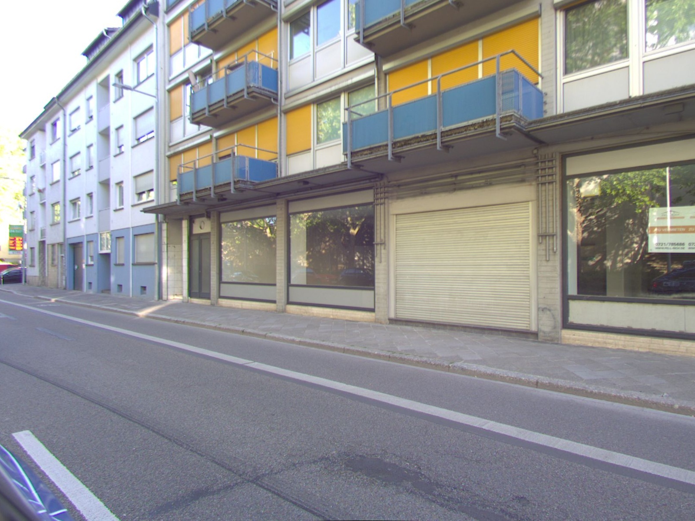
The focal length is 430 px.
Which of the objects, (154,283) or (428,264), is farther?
(154,283)

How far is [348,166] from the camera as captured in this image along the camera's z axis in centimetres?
998

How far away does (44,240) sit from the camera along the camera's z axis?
35.4m

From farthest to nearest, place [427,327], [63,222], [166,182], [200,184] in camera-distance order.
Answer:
[63,222], [166,182], [200,184], [427,327]

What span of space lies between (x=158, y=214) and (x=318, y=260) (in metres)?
6.85

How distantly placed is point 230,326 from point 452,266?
5.83 metres

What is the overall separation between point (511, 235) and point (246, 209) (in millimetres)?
9325

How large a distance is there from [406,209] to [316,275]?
32.4 ft

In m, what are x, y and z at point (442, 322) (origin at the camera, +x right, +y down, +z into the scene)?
(2.09, 1.32, 9.41)

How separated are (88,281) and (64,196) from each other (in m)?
7.26

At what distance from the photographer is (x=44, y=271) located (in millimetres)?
35341

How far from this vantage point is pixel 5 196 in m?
76.7

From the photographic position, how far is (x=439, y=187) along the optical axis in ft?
31.0

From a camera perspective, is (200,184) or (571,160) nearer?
(571,160)

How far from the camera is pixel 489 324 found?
8.65 metres

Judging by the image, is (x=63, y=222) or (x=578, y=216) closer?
(x=578, y=216)

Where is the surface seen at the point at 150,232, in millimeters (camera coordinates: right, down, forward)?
(-8831, -1250, 19947)

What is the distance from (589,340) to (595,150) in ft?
10.5

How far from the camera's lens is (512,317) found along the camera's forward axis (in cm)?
832

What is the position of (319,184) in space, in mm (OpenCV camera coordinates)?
(-749, -1999, 11808)

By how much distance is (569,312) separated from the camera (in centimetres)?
758

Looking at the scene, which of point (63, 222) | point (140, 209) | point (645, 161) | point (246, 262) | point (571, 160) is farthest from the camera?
point (63, 222)

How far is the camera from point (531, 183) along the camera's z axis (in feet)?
26.3
